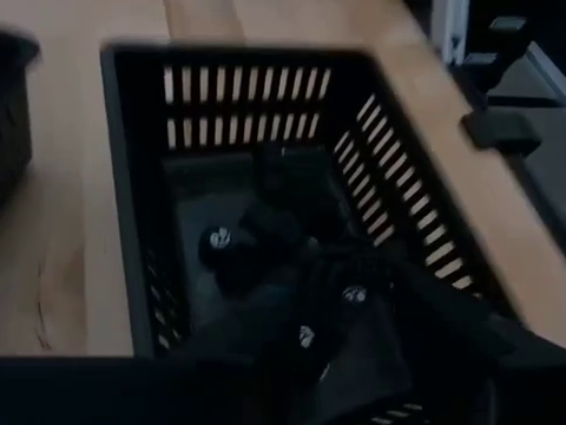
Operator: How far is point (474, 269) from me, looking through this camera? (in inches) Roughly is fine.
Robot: 5 in
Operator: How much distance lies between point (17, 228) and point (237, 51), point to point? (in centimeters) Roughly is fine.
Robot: 11 cm
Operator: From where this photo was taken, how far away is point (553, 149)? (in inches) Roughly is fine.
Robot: 59 in
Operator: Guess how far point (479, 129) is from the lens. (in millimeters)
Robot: 239 mm
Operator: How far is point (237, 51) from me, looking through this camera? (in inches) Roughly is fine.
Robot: 6 in
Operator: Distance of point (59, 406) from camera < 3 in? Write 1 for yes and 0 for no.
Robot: 1
